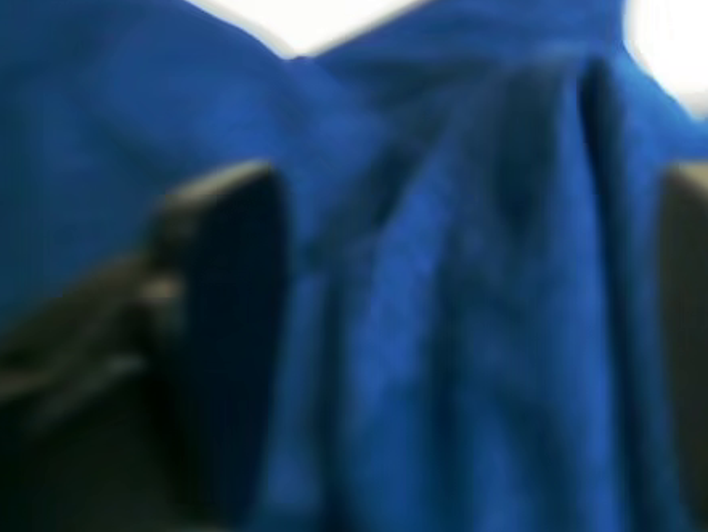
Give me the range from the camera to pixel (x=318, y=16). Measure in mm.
about 262 millimeters

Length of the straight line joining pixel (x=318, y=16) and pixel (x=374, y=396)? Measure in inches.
about 4.5 inches

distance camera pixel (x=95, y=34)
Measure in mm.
about 248 millimeters

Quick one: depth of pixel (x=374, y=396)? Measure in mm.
about 220 millimeters

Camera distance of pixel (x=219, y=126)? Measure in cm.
about 24.3 centimeters

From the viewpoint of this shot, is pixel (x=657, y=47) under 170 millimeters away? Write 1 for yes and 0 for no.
0

